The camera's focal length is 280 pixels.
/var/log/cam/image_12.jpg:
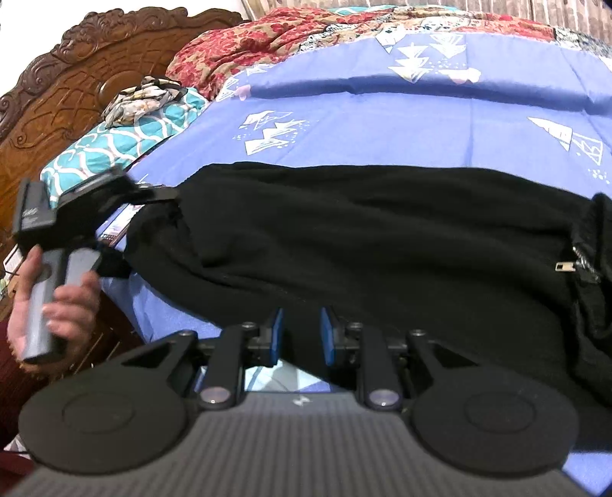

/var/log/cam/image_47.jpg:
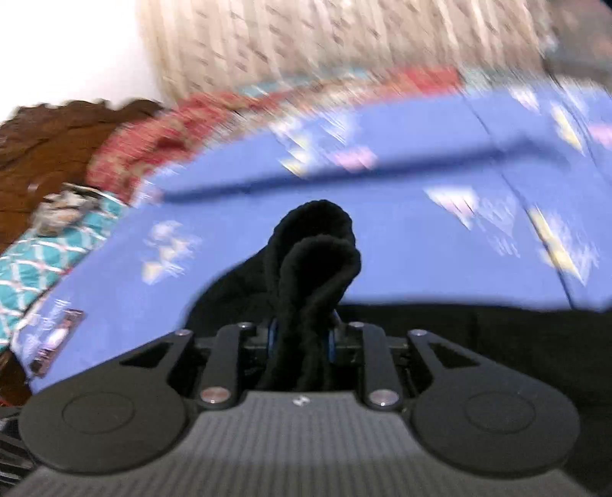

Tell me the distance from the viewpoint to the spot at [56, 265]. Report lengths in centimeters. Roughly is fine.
The camera is 61 cm from the spot at [56, 265].
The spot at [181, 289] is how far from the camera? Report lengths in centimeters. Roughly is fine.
Roughly 40 cm from the viewpoint.
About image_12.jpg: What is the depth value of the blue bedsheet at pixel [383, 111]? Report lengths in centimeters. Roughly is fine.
Looks like 45 cm.
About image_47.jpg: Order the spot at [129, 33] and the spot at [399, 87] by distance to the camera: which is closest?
The closer one is the spot at [399, 87].
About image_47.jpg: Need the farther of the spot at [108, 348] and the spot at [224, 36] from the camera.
I think the spot at [224, 36].
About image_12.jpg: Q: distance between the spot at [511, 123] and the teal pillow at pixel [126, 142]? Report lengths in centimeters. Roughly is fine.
About 90 cm apart.
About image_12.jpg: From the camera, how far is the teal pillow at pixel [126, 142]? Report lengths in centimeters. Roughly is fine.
Roughly 67 cm from the viewpoint.
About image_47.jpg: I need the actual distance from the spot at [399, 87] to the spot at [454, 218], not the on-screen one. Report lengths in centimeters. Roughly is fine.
It comes to 55 cm.
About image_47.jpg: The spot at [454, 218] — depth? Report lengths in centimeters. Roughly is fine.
Maybe 36 cm.
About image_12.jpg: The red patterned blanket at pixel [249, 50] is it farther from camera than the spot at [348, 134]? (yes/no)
Yes
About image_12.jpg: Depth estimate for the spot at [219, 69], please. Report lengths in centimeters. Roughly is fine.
It's 82 cm away.
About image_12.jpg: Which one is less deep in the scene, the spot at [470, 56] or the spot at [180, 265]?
The spot at [180, 265] is nearer.
